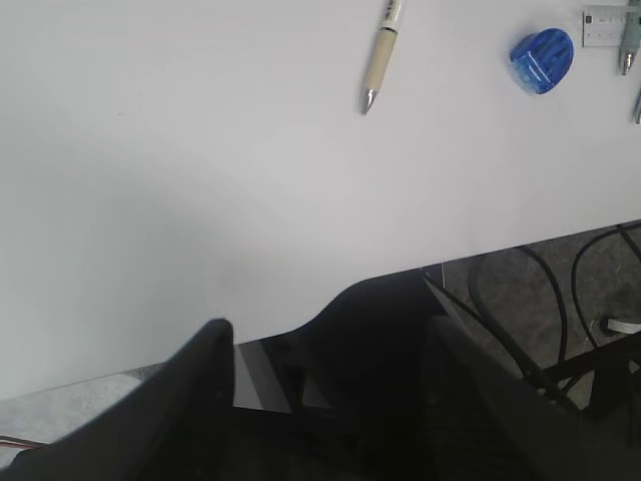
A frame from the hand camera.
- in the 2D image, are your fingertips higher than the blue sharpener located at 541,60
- no
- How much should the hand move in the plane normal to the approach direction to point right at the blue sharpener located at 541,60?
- right 14.7 cm, then up 5.5 cm
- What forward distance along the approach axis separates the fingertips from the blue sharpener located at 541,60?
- 25.8 cm
